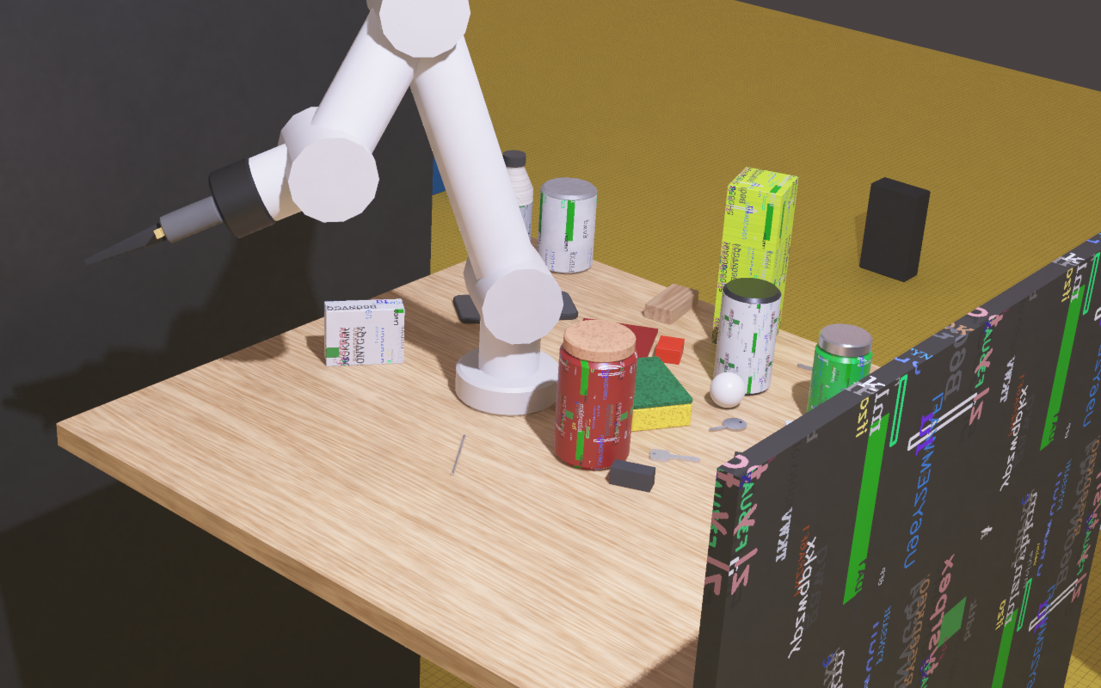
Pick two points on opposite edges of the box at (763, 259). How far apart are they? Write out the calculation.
True size ≈ 8.2 cm
Edges: (721, 254), (787, 262)
Size in pixels = √((787 - 721)² + (262 - 254)²) = 66 px
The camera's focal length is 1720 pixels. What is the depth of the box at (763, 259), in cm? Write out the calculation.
Distance from the camera = focal length · true size / size in pixels = 1720 · 8.2 / 66 = 213.7 cm
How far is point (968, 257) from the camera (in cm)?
474.5
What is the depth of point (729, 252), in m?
2.034
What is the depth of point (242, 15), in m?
2.099
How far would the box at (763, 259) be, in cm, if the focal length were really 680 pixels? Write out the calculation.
Distance from the camera = focal length · true size / size in pixels = 680 · 8.2 / 66 = 84.5 cm
